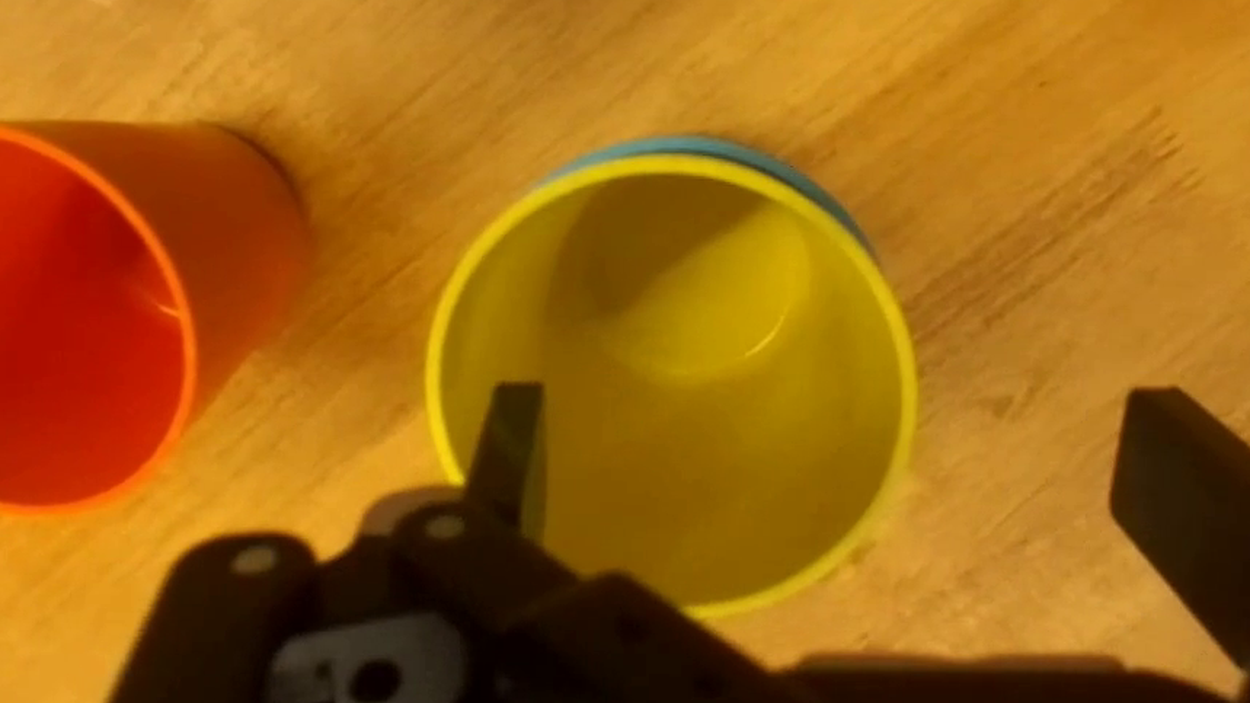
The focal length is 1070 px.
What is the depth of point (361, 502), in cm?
30.0
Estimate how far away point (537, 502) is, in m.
0.141
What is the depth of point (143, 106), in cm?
27.3
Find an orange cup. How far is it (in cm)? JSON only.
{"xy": [57, 265], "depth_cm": 26.8}
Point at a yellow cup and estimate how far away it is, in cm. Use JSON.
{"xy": [671, 290], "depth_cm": 27.0}
